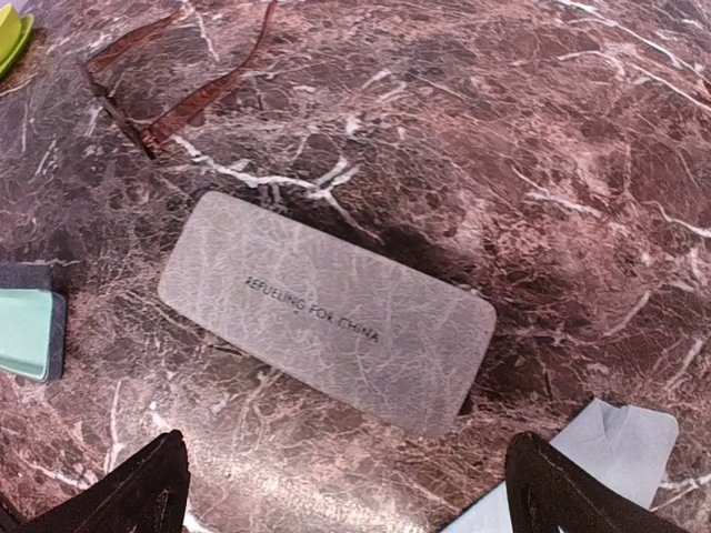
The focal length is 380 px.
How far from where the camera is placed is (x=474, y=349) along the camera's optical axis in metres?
0.152

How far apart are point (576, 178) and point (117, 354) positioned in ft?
1.014

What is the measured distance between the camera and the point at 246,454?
0.190m

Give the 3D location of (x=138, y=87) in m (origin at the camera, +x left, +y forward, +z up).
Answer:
(0.178, 0.269, 0.155)

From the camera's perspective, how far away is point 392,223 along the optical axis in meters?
0.206

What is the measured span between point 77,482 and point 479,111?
37.8 cm

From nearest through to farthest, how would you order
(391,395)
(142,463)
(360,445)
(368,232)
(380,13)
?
(142,463) < (391,395) < (360,445) < (368,232) < (380,13)

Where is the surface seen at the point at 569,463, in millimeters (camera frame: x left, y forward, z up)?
(-52, 70, -45)

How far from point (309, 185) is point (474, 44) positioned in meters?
0.156

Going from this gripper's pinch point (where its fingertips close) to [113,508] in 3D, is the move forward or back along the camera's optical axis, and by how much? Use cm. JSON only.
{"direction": "back", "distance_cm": 3.4}

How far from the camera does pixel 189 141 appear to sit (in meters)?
0.243

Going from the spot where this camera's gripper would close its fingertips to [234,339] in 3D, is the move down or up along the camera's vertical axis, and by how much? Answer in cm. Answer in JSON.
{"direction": "up", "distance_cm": 1.9}

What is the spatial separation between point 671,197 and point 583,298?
0.102m

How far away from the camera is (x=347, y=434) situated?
185 mm

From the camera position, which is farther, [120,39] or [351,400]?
[120,39]

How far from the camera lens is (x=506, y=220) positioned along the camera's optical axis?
196 mm

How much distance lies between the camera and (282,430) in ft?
0.625

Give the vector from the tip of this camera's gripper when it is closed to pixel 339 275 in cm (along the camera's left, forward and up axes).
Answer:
(0.3, 7.5, 4.8)

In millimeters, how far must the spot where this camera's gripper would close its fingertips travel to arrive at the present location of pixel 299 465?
109

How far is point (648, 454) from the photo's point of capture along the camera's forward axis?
0.151 metres

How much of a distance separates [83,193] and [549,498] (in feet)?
1.102

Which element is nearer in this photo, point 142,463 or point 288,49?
point 142,463

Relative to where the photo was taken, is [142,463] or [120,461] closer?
[142,463]

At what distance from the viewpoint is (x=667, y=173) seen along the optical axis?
7.26 inches

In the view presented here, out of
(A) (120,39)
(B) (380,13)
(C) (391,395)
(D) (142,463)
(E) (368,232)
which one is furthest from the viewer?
(A) (120,39)

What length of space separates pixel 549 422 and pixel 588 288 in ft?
0.248

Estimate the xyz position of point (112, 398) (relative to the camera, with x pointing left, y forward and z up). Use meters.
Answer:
(0.154, 0.210, -0.086)
